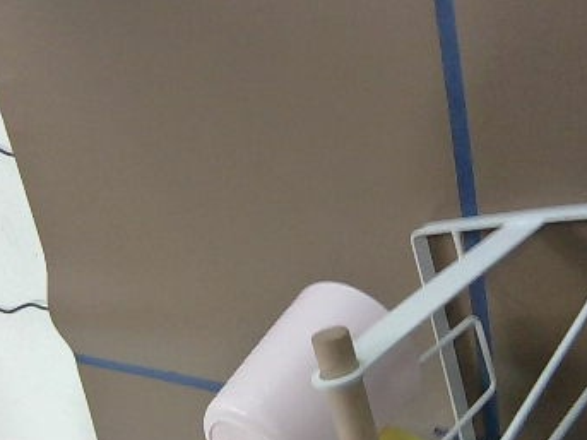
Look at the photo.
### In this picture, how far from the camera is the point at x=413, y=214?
The depth is 17.2 inches.

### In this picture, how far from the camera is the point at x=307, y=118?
The depth is 18.2 inches.

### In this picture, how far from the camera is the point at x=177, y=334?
The depth is 23.7 inches.

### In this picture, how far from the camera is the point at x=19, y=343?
The depth is 38.8 inches.

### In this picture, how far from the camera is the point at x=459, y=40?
The depth is 15.3 inches.

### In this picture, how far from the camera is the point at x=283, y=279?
The depth is 20.3 inches.

